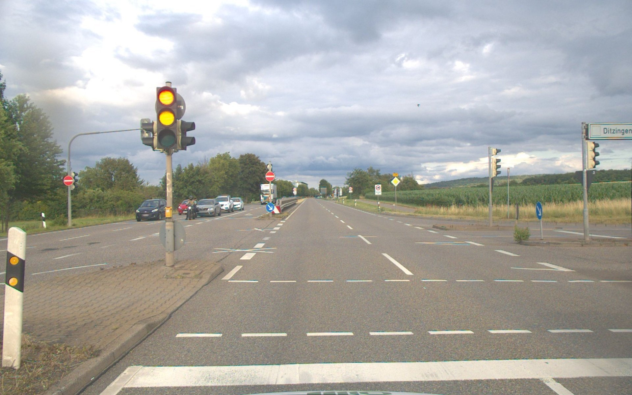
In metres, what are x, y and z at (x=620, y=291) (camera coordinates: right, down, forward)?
(4.96, 1.54, 8.80)

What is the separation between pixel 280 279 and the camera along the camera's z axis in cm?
990

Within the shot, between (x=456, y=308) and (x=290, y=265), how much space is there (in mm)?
5367

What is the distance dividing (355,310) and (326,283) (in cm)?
210

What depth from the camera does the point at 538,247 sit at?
16497mm

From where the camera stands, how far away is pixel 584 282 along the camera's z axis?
9.83 meters

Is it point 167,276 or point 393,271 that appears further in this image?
point 393,271

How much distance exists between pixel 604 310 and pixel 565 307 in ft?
1.62

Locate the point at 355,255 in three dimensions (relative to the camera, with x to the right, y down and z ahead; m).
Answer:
(0.90, 1.53, 13.91)

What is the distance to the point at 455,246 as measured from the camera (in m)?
17.0

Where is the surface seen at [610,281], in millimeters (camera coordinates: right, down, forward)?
(5353, 1547, 9852)

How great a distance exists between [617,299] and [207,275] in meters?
6.77

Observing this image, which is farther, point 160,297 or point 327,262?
point 327,262

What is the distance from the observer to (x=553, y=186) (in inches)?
2284

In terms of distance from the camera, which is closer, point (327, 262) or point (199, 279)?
point (199, 279)

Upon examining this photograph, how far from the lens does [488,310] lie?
283 inches

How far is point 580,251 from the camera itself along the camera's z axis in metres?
15.6

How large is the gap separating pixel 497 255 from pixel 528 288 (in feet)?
18.0

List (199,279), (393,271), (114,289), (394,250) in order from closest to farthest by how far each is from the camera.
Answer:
(114,289), (199,279), (393,271), (394,250)

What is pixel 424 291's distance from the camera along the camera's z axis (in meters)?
8.65

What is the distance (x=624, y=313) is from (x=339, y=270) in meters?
5.36

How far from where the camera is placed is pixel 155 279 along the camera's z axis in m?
9.29

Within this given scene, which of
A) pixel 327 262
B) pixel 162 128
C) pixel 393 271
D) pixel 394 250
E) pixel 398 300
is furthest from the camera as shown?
pixel 394 250
